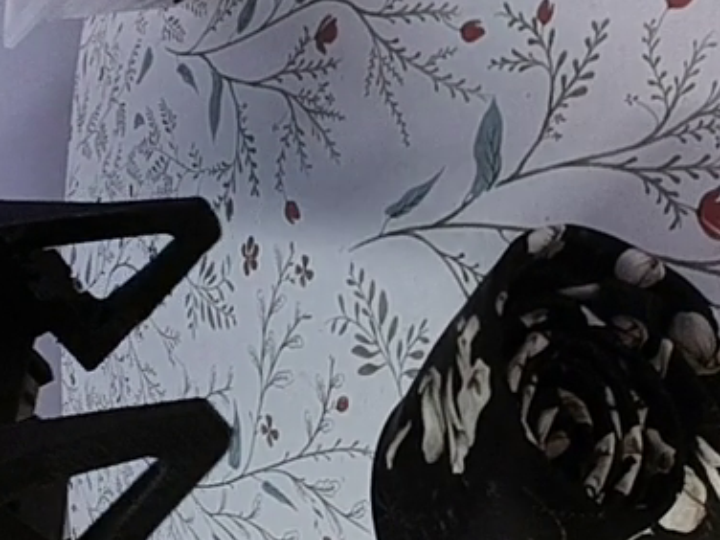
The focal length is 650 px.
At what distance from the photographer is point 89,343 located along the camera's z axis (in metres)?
0.211

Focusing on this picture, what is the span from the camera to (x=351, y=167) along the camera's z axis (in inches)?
9.42

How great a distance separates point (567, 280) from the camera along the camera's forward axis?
0.138 m

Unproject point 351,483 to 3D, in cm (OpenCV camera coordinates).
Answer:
(-0.4, 8.0, 23.7)

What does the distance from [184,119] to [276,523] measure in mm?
226

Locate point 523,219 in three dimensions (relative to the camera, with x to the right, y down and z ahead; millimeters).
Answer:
(45, -14, 177)

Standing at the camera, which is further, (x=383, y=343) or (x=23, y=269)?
(x=383, y=343)

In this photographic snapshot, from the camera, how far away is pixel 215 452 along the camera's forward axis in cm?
13.1

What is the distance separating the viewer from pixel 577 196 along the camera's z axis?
0.536ft

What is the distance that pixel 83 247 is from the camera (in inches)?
21.17

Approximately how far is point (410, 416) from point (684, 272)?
7.2 centimetres

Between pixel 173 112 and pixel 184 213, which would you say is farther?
pixel 173 112

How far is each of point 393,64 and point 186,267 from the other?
0.323 feet

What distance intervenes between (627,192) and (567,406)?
56 mm

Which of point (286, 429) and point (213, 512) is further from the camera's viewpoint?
point (213, 512)

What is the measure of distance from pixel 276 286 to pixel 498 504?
19.0cm

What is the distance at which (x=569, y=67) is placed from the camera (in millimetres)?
165

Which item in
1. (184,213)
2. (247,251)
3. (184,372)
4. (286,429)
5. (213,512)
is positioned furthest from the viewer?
(184,372)

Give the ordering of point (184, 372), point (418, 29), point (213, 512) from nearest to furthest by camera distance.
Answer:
point (418, 29)
point (213, 512)
point (184, 372)

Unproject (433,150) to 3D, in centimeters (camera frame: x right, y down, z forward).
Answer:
(2.3, -3.8, 20.5)

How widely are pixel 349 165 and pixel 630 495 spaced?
161mm

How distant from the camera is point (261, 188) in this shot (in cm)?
29.1

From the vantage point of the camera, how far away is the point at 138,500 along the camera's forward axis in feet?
0.430
